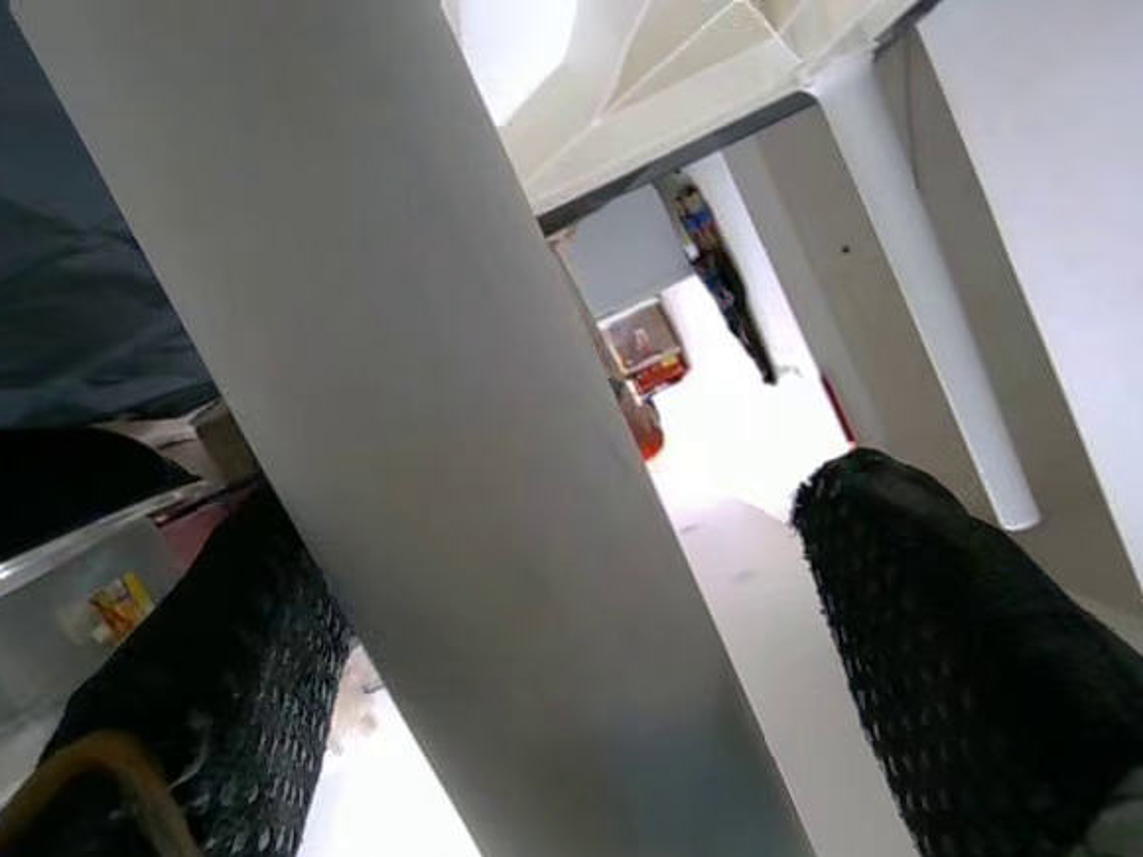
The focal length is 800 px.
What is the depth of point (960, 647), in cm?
6.6
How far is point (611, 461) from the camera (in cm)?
7.6
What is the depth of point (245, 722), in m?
0.06
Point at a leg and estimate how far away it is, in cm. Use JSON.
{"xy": [416, 454], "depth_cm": 7.0}
